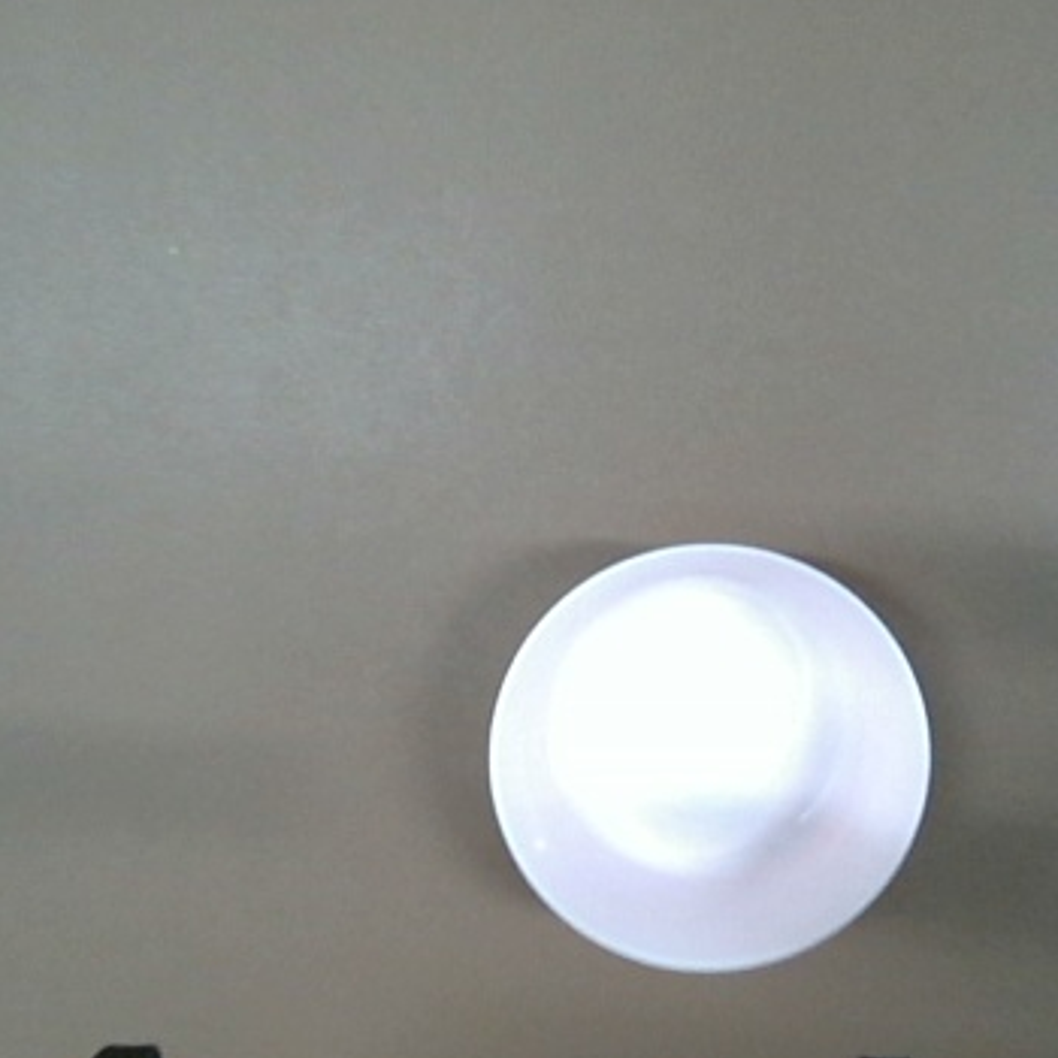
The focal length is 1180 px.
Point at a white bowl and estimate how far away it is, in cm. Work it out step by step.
Position in the image: (711, 730)
Edge pixels: (491, 757), (929, 757)
Span in pixels = 929 − 491 = 438 px
Physical span ≈ 12.4 cm
Depth = focal length × physical span ÷ span in pixels = 1180 × 12.4 ÷ 438 = 33.4 cm
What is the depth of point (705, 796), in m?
0.365
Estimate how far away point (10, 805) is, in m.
0.381
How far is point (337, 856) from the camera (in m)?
0.379
